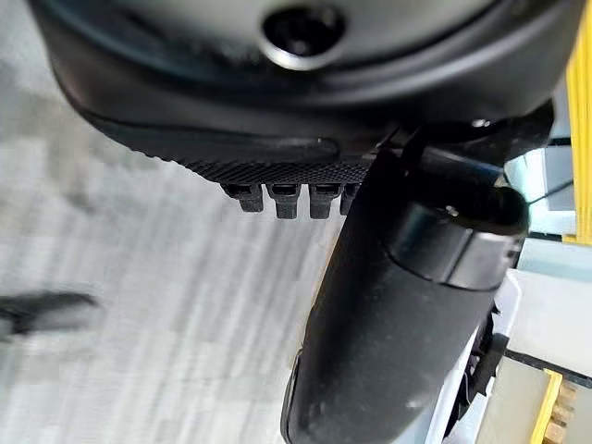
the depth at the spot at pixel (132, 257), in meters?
Approximately 0.591 meters
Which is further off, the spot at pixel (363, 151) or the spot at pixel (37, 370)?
The spot at pixel (37, 370)
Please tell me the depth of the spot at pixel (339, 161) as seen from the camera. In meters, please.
Approximately 0.066 meters
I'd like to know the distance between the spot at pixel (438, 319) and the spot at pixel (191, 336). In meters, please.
Approximately 0.796 meters
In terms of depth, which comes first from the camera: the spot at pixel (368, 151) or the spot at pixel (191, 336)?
The spot at pixel (368, 151)
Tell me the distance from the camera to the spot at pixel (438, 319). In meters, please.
Approximately 0.064 meters
